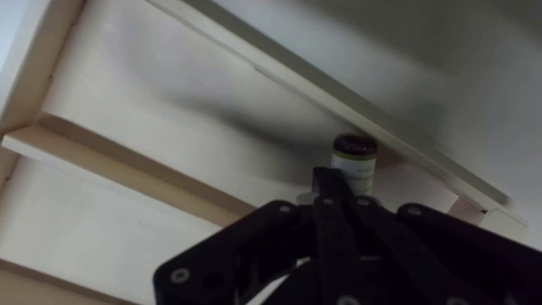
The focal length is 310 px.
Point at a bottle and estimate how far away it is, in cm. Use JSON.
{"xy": [354, 147], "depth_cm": 16.9}
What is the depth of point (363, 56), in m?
0.17
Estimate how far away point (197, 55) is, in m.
0.16
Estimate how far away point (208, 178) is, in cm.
18.4
